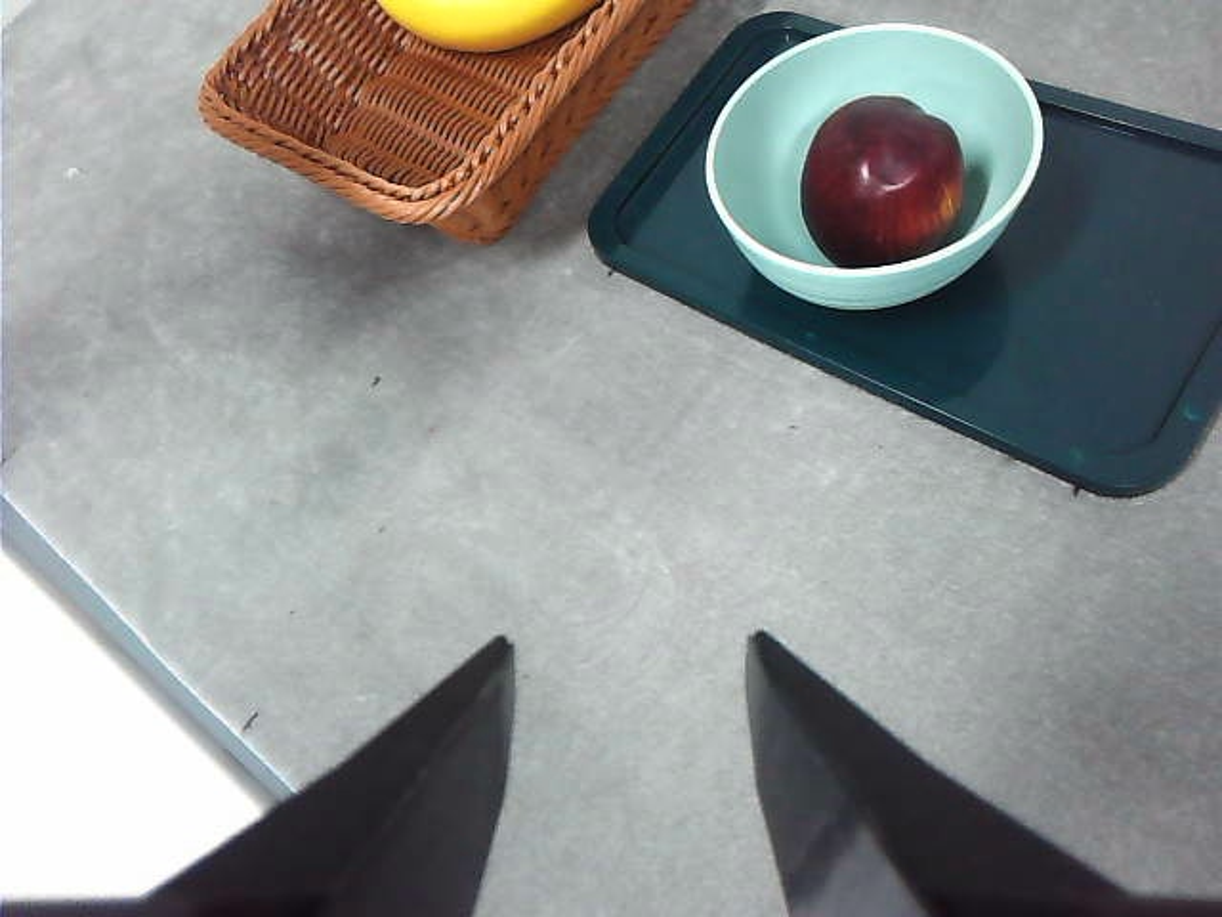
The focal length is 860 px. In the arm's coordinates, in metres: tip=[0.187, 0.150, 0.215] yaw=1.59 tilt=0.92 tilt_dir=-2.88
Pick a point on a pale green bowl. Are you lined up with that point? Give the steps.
Pale green bowl: at (764, 191)
Going straight down, the gripper lands at: (796, 821)
Error right in the image ≈ 0.014 m (measured in the arm's xy plane; from this camera angle, the point appears left of the landing spot)
Error up in the image ≈ 0.241 m
Image right, in the arm's axes = (cos(yaw), sin(yaw)) = (cos(1.59), sin(1.59)) = (-0.019, 1.000)
Image up, in the arm's axes = (-sin(yaw), cos(yaw)) = (-1.000, -0.019)
Move = error right × image right + error up × image up = 0.014 × (-0.019, 1.000) + 0.241 × (-1.000, -0.019) = (-0.241, 0.009) m
Target = tip + move = (0.187, 0.150) + (-0.241, 0.009) = (-0.054, 0.159) m
Distance to move = √((-0.241)² + 0.009²) = 0.241 m
Lined up (within 0.02 m)? 0.241 ≥ 0.02, so no
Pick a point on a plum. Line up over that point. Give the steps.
Plum: at (883, 182)
Going straight down, the gripper lands at: (796, 821)
Error right in the image ≈ 0.058 m
Error up in the image ≈ 0.207 m
Image right, in the arm's axes = (cos(yaw), sin(yaw)) = (cos(1.59), sin(1.59)) = (-0.019, 1.000)
Image up, in the arm's axes = (-sin(yaw), cos(yaw)) = (-1.000, -0.019)
Move = error right × image right + error up × image up = 0.058 × (-0.019, 1.000) + 0.207 × (-1.000, -0.019) = (-0.208, 0.054) m
Target = tip + move = (0.187, 0.150) + (-0.208, 0.054) = (-0.021, 0.204) m
Distance to move = √((-0.208)² + 0.054²) = 0.215 m
Lined up before moving (within 0.02 m)? 0.215 ≥ 0.02, so no
